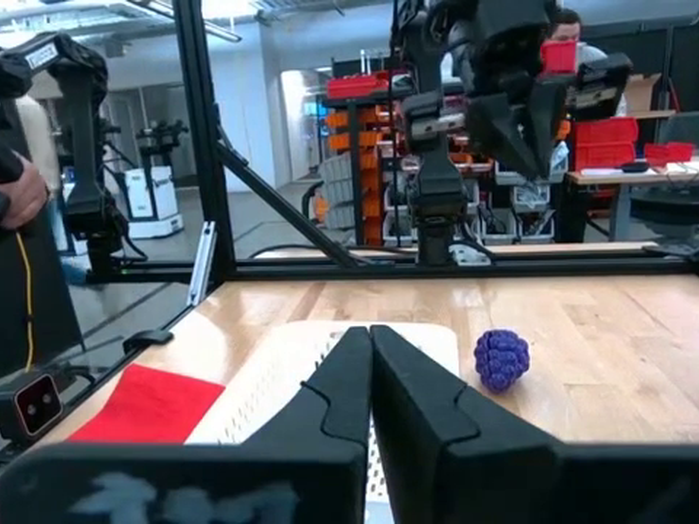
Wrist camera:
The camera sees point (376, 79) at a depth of 2.428 metres.
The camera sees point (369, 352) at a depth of 0.089 metres.
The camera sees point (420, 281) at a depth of 0.740 metres.
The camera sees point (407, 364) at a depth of 0.083 metres.
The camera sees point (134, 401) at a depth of 0.417 metres.
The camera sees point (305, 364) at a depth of 0.382 metres.
